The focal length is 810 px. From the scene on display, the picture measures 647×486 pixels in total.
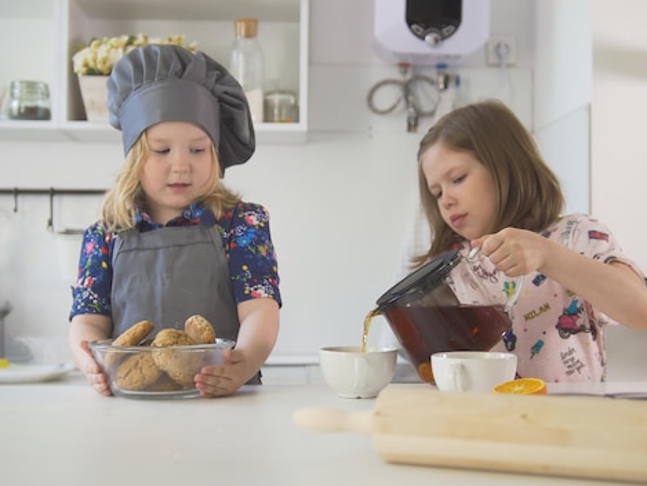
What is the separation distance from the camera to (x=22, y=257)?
2.25m

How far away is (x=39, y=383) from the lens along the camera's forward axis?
184cm

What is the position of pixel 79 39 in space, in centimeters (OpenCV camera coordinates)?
(-64, -53, 213)

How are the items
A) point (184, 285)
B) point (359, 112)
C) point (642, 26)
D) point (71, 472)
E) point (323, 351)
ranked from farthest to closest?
point (359, 112) → point (642, 26) → point (184, 285) → point (323, 351) → point (71, 472)

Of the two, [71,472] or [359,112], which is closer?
[71,472]

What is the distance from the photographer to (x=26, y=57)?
2238 mm

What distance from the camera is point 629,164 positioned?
5.90ft

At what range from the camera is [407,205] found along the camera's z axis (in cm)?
228

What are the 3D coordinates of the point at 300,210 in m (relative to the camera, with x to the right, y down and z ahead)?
(-0.07, -0.09, 2.28)

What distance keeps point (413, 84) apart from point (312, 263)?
579 mm

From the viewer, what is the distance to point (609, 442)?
49 cm

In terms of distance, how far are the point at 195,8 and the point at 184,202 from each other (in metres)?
1.13

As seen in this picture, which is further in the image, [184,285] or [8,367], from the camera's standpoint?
[8,367]

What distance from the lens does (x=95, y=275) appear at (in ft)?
3.93

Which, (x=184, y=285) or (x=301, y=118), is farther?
(x=301, y=118)

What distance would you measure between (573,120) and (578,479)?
1.54 metres

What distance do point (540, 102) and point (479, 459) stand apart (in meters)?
1.87

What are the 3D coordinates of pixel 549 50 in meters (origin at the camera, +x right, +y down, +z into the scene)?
(0.61, -0.52, 2.14)

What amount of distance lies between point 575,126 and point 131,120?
1111mm

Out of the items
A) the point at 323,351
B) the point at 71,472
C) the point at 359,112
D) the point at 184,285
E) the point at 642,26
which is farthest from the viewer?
the point at 359,112

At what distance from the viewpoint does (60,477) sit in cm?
52

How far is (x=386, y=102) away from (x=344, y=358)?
1.53 metres

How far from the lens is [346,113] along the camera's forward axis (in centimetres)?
227
